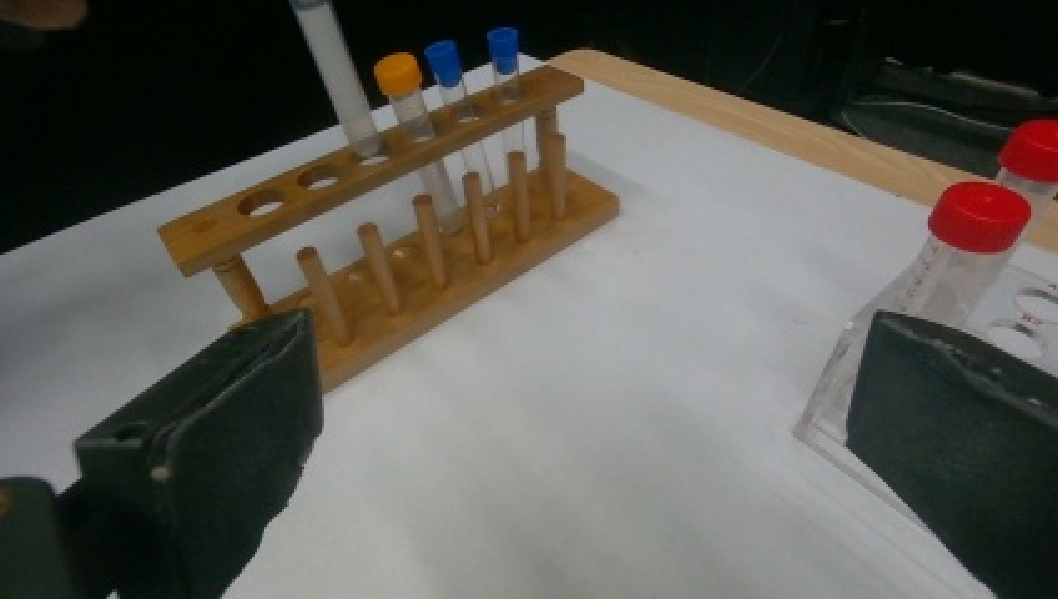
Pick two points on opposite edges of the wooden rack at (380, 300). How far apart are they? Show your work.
Real span ≈ 19.4 cm
Edges: (240, 309), (569, 170)
Span in the image = √((569 − 240)² + (309 − 170)²) = 357 px
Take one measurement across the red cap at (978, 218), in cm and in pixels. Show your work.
Real span ≈ 2.0 cm
Edges: (964, 249), (995, 186)
Span in the image = √((995 − 964)² + (249 − 186)²) = 70 px
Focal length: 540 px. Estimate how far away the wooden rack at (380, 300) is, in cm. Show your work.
Depth = focal length × real span / span in the image = 540 × 19.4 / 357 = 29.3 cm
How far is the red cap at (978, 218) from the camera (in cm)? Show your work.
Depth = focal length × real span / span in the image = 540 × 2.0 / 70 = 15.4 cm
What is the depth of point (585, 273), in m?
0.329
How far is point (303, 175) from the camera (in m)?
0.268
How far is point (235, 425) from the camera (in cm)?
6.7
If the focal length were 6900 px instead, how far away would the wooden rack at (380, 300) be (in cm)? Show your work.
Depth = focal length × real span / span in the image = 6900 × 19.4 / 357 = 375.0 cm
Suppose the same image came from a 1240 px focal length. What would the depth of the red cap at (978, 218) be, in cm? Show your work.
Depth = focal length × real span / span in the image = 1240 × 2.0 / 70 = 35.4 cm
